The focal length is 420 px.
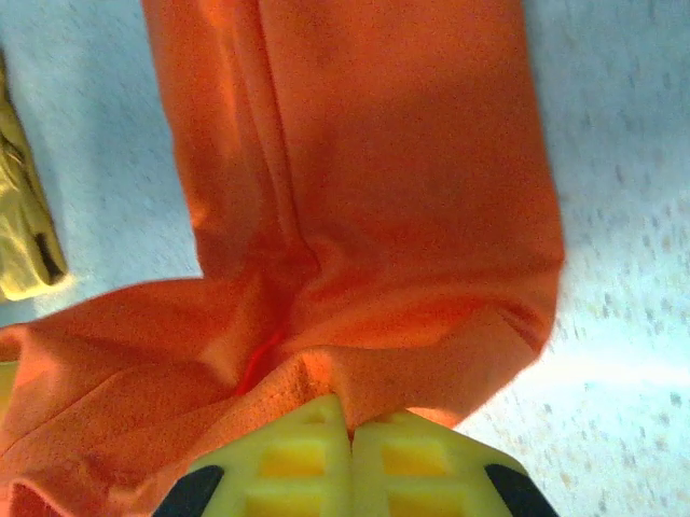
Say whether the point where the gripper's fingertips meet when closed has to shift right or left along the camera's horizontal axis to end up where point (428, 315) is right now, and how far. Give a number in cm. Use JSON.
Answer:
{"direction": "right", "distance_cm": 3.4}

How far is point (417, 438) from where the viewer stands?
0.07 m

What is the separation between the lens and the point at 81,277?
15.95 inches

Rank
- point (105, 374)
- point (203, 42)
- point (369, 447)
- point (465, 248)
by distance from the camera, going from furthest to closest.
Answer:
point (203, 42), point (465, 248), point (105, 374), point (369, 447)

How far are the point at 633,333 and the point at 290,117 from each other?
0.577ft

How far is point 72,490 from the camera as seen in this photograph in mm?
120

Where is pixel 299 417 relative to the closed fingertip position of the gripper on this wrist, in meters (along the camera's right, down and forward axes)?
(-0.010, -0.006, -0.014)

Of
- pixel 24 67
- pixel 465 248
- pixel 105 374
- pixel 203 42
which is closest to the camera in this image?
pixel 105 374

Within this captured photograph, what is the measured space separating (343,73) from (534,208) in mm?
102

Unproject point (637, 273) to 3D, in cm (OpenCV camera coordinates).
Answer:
(10.7, 0.4, 15.4)

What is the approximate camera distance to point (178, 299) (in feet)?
0.69

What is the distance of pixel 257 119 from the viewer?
0.715ft

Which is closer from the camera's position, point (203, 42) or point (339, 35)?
point (339, 35)

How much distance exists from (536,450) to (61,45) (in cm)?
42.4

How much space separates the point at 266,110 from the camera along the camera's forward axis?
214mm

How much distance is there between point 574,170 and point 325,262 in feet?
0.39

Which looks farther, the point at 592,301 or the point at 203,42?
the point at 203,42

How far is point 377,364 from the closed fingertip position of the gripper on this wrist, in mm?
13

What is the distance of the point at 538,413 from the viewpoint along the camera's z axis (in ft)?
0.61

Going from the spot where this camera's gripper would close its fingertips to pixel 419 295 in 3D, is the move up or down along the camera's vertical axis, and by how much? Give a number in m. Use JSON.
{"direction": "up", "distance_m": 0.020}

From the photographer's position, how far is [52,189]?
15.54 inches

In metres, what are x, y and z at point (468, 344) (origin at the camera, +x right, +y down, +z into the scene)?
(0.040, 0.027, 0.139)

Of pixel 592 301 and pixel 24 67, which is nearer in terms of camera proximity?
pixel 592 301

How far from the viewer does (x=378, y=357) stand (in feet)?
0.32

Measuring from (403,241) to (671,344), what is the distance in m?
0.11

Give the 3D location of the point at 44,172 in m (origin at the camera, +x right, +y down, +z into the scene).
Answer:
(-0.286, -0.085, 0.395)
